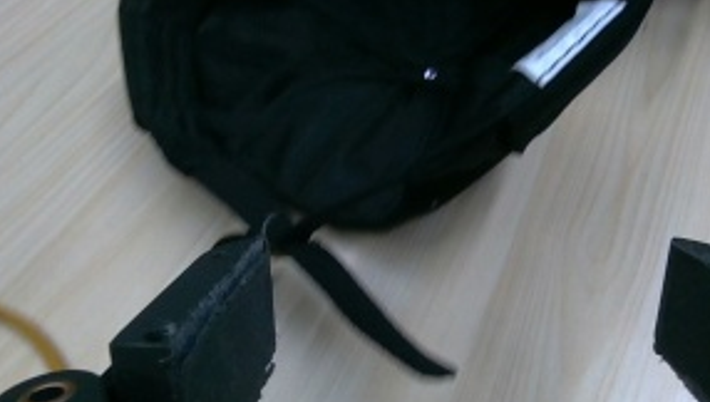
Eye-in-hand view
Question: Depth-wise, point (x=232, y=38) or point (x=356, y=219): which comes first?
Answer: Point (x=356, y=219)

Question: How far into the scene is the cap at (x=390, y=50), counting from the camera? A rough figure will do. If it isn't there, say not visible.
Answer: Roughly 286 mm

